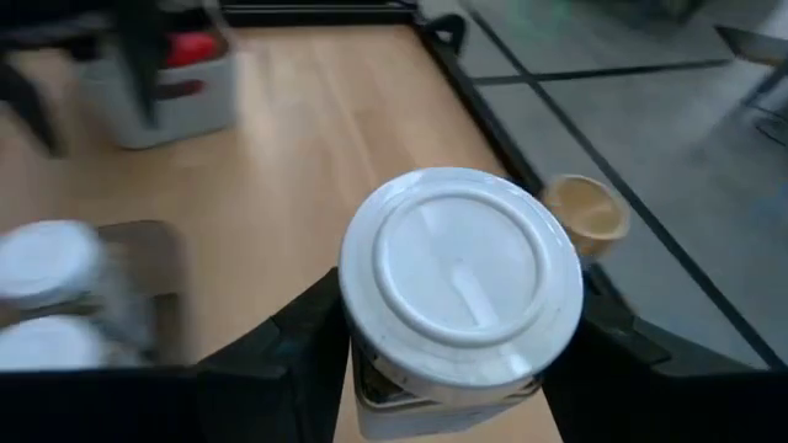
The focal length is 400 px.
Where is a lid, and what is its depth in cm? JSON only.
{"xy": [461, 278], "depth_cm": 6.9}
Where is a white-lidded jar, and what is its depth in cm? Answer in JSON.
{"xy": [64, 277], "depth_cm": 19.1}
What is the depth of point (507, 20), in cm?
262.0
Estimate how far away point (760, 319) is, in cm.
147.3
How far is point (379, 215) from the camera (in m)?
0.076
